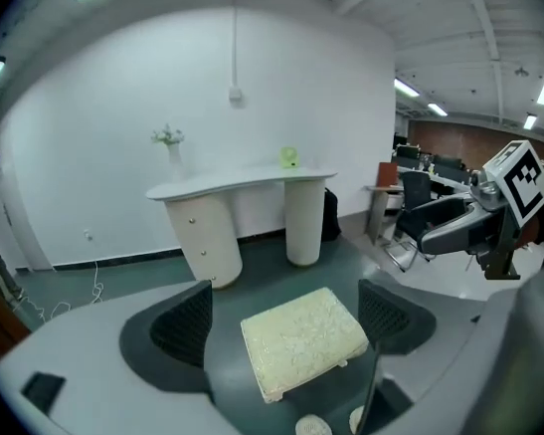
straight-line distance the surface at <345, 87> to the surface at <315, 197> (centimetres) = 131.9
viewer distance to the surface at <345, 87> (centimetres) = 114.3
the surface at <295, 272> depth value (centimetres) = 128.0
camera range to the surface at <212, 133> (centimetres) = 108.1
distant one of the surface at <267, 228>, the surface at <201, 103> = surface at <267, 228>
